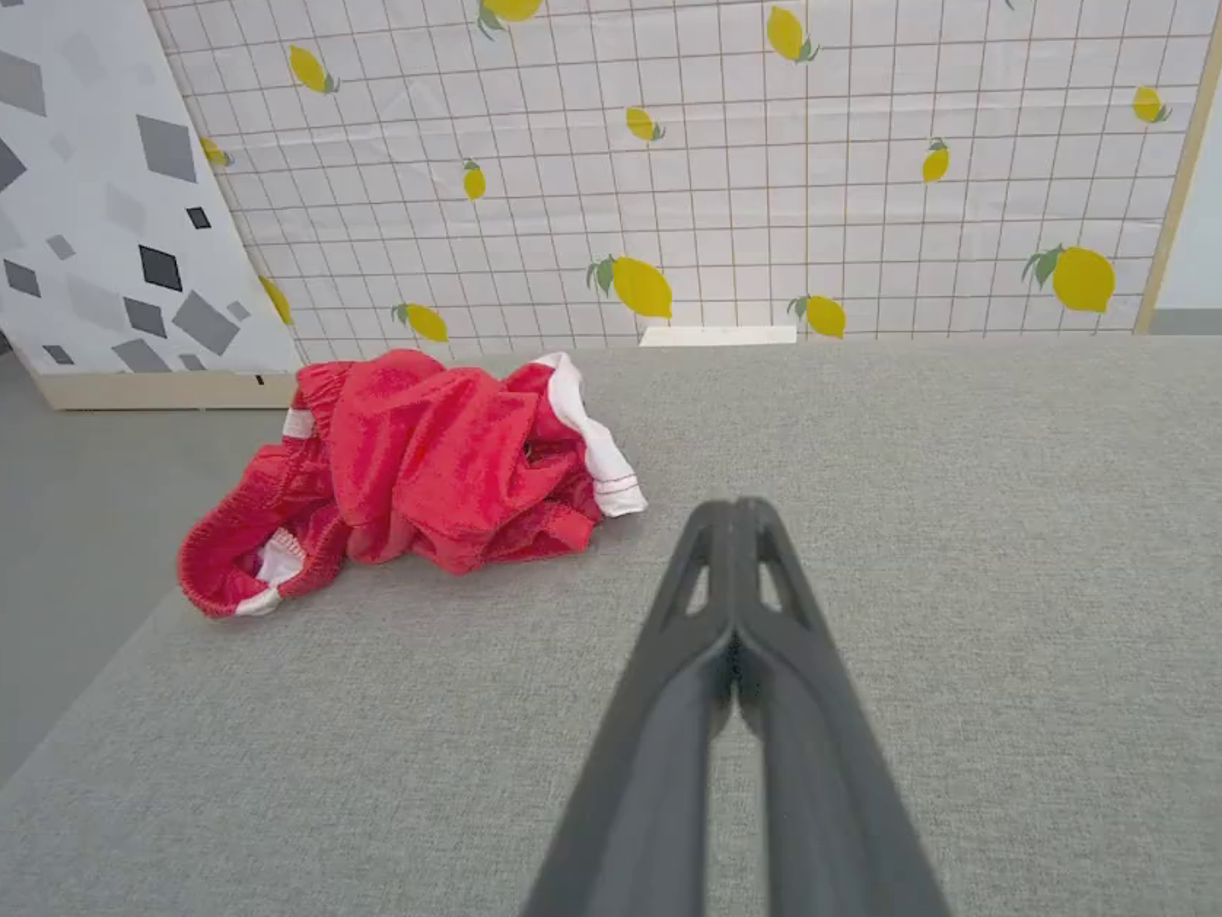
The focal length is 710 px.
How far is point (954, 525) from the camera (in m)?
0.317
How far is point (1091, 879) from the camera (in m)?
0.204
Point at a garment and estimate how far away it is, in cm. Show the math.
Location: (438, 462)
Endpoints: (222, 502), (604, 427)
Size in the image = sqrt((604 - 222)**2 + (502 - 427)**2) = 389 px
True size ~ 17.4 cm
Distance from the camera = focal length * true size / size in the image = 710 * 17.4 / 389 = 31.8 cm
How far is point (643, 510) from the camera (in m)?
0.347
